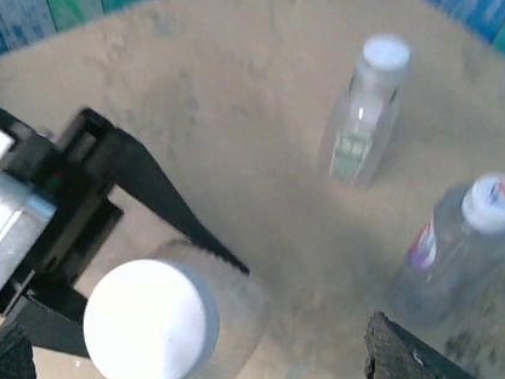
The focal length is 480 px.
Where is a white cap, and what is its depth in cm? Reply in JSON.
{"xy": [497, 202], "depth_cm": 27.9}
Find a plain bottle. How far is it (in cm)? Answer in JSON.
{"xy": [362, 120], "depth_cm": 42.3}
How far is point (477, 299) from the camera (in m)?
0.43
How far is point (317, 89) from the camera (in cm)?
58.4
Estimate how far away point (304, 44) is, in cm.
63.0
